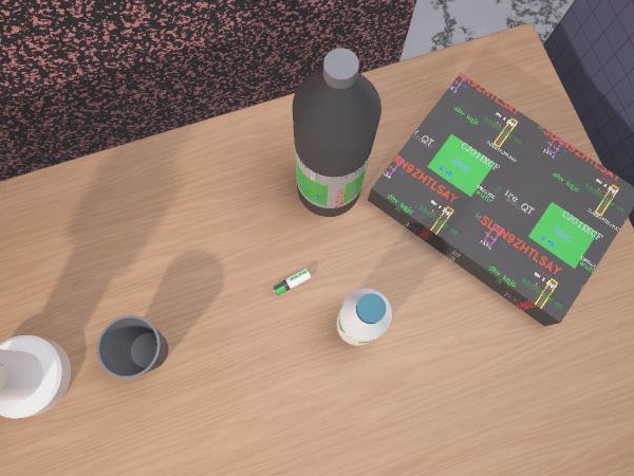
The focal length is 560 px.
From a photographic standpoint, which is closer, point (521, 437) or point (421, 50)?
point (521, 437)

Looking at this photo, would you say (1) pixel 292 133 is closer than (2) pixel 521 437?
No

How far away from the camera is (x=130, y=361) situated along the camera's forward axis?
0.703 meters

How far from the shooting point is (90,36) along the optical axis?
1032 millimetres

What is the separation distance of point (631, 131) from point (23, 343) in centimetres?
87.6

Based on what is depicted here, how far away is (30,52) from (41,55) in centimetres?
2.2

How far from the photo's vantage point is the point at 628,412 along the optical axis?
2.322 ft

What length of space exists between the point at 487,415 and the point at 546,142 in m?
0.363

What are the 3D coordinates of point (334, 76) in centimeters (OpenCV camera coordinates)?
(1.5, -13.6, 47.2)

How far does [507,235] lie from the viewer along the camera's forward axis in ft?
2.331

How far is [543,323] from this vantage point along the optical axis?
724mm

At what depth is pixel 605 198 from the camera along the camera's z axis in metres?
0.724

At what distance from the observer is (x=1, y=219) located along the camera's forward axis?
75.9 centimetres

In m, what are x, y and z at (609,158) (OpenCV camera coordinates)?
(0.464, -0.127, 0.889)

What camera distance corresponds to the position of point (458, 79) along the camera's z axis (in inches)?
30.06

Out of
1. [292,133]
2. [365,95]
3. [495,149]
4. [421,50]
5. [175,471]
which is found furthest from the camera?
[421,50]

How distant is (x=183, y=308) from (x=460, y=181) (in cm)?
39.6
